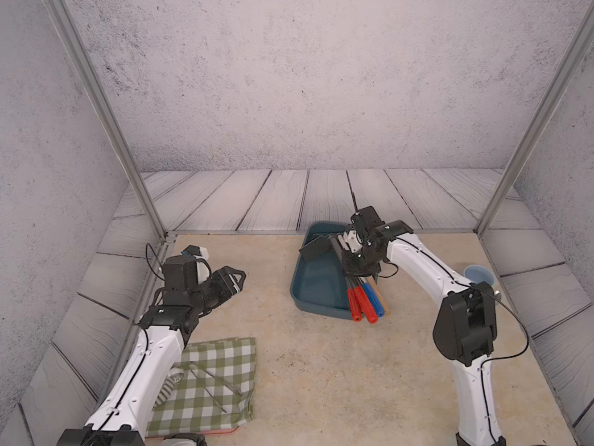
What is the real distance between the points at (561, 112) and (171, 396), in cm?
123.6
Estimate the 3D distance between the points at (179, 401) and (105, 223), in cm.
52.5
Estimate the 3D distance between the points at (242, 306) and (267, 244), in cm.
27.1
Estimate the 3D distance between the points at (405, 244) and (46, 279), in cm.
75.3
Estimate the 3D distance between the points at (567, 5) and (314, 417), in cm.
111.2
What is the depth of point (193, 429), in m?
0.799
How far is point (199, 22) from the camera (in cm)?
77.6
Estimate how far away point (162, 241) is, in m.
1.258
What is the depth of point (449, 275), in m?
0.609
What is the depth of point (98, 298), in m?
0.881
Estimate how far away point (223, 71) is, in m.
0.860
